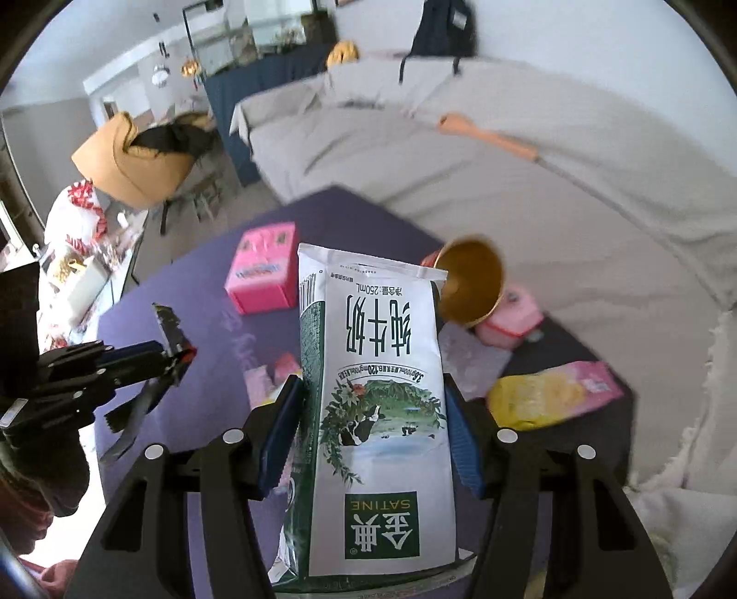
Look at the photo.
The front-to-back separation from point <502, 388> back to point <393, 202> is 302 mm.
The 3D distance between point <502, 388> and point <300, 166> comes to 850 mm.
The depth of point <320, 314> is 116 mm.
